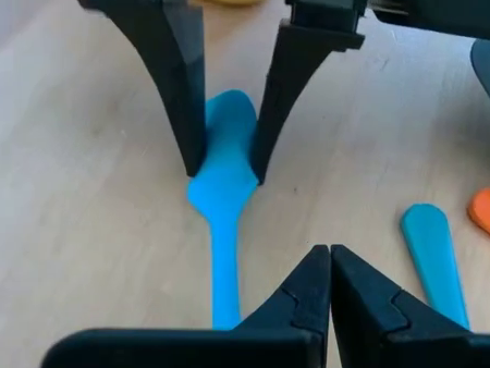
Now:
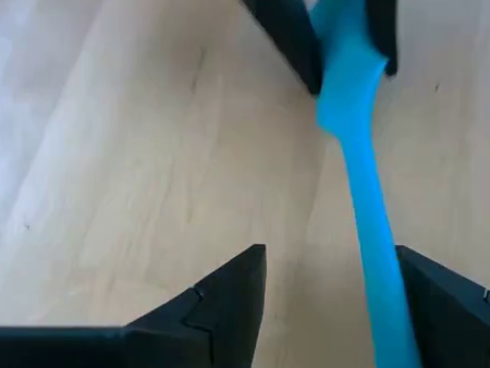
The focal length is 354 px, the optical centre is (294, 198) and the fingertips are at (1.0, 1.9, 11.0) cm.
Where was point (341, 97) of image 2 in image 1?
[216, 190]
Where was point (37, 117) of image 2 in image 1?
out of view
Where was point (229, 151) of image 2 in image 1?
[111, 205]
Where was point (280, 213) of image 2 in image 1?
[143, 265]
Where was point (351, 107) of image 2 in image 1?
[224, 202]
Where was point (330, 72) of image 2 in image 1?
[210, 164]
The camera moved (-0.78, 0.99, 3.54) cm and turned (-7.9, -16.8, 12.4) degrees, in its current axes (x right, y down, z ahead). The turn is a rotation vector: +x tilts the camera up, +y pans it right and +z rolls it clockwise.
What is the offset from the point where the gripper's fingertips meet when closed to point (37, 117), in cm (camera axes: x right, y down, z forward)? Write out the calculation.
Match in image 1: out of view, so can't triangulate
Depth by eye ≈ 17.8 cm
Right of the camera ≈ -13.1 cm
Down from the camera ≈ -4.1 cm
Offset = (right, down, depth) - fingertips = (-13.1, -4.1, 17.8) - (1.0, 1.9, 11.0) = (-14.1, -6.0, 6.8) cm
Would the fingertips close on that exact spot? no
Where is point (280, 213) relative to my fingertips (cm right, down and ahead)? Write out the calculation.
Match in image 1: (143, 265)
Lens distortion: small
Without the rotation = (143, 265) rotated by (7.9, 16.8, -12.4) degrees = (267, 230)
Shift in y = 230 - 213 = 17 px
Pixels from centre = 230 - 198 = 32 px
Depth = (focal length * move down - pixels from centre * move ahead) / shift = (354 * 0.99 - 32 * 3.54) / 17 = (350.46 - 113.28) / 17 = 237.18 / 17 = 14.0 cm
Right of the camera = (x - centre x) * depth / focal length = (280 - 294) * 14.0 / 354 = -0.6 cm
Down from the camera = (y - centre y) * depth / focal length = (213 - 198) * 14.0 / 354 = 0.6 cm
Offset = (right, down, depth) - fingertips = (-0.6, 0.6, 14.0) - (1.0, 1.9, 11.0) = (-1.6, -1.3, 3.0) cm
Would the fingertips close on that exact spot? no
